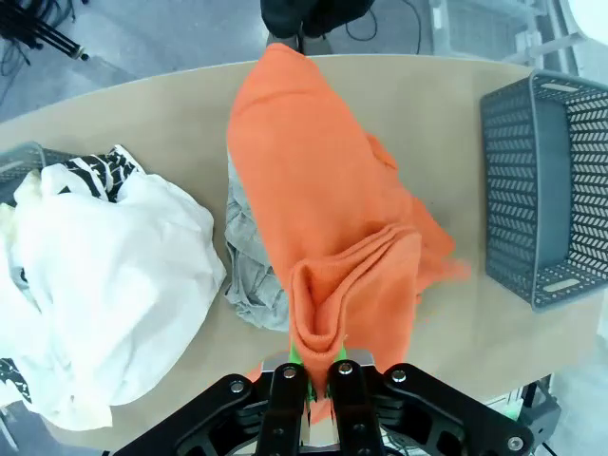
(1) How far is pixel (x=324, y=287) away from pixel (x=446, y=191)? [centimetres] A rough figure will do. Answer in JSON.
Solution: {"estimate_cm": 37}
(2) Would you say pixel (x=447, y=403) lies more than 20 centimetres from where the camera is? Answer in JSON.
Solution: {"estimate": false}
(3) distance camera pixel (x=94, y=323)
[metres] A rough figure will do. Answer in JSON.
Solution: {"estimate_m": 0.28}
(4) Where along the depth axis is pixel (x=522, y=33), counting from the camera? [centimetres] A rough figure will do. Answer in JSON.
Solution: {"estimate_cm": 127}
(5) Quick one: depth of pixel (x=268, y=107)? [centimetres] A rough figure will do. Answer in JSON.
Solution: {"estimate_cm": 20}
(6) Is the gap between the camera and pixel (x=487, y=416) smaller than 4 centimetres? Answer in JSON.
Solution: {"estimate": false}
